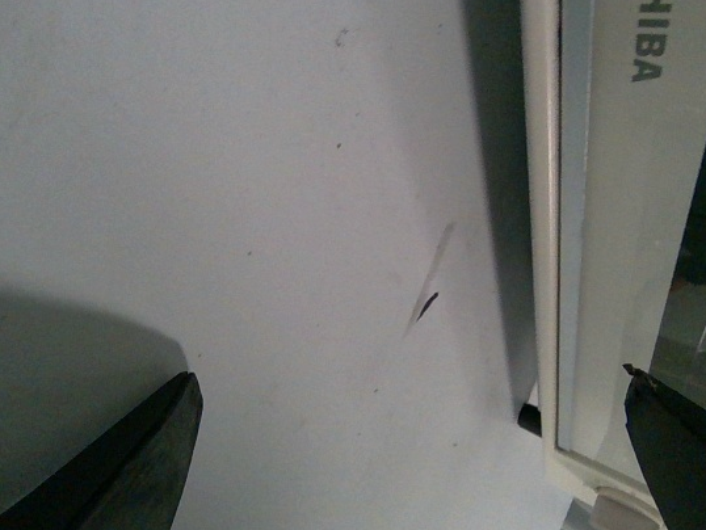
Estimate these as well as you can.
(1) Looking at this photo, would you say the spot at <318, 224> is nearer to the camera than the spot at <139, 247>? (Y/N)
Solution: N
(2) What is the depth value of the spot at <7, 257>?
Solution: 0.070m, roughly.
(3) Does the spot at <361, 24> lie beyond 0.05m of the camera? (Y/N)
Solution: Y
(4) Estimate the camera's range to the spot at <38, 251>.
Solution: 0.073m.
(5) Give the depth of the spot at <251, 66> relative to the camera.
Solution: 0.092m or so.
(6) Find the depth of the spot at <483, 186>.
Solution: Roughly 0.192m from the viewpoint.
(7) What's the distance between the spot at <361, 24> and the spot at <251, 66>?
Solution: 0.033m or so.
